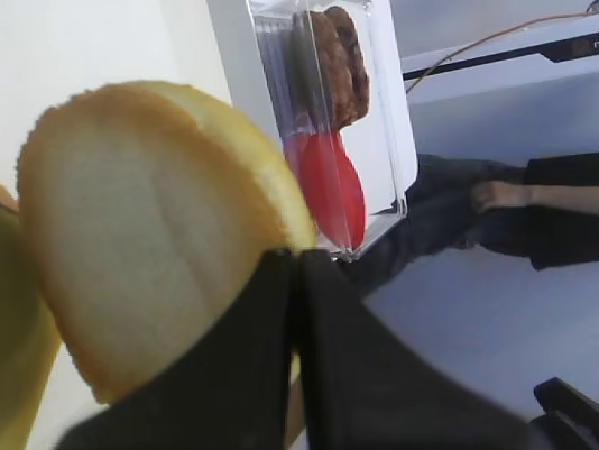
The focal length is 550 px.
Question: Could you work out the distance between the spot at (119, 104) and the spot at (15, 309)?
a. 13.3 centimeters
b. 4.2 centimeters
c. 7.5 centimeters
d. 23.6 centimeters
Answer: c

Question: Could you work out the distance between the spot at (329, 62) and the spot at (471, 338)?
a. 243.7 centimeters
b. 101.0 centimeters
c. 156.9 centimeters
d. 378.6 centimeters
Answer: c

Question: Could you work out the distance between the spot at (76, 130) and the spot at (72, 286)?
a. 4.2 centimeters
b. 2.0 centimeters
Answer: a

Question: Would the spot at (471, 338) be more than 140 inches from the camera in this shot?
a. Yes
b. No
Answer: b

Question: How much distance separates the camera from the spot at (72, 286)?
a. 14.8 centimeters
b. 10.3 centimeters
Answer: a

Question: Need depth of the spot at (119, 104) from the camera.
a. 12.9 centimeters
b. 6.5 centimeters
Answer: a

